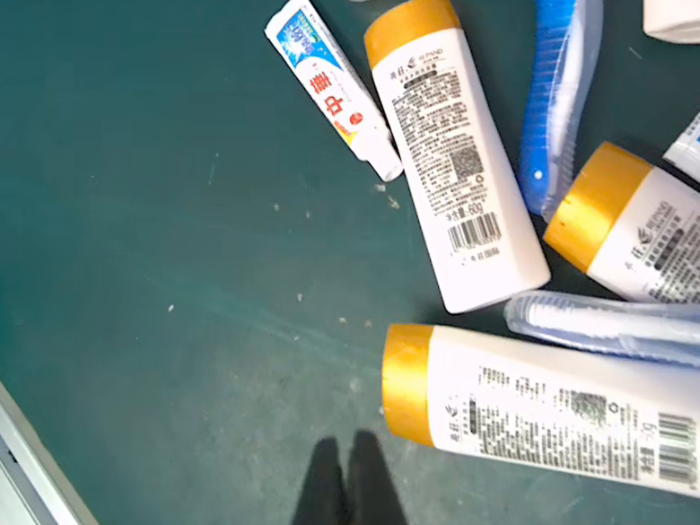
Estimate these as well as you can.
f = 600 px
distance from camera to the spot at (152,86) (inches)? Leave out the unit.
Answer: 13.0
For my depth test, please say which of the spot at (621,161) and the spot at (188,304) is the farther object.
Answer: spot at (188,304)
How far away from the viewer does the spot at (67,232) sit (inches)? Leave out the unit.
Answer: 13.6
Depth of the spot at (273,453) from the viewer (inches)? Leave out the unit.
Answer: 11.2
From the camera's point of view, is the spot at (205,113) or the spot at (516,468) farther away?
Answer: spot at (205,113)
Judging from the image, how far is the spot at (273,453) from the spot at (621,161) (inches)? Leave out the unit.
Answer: 7.2
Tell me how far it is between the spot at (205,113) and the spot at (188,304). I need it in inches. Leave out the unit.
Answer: 3.7
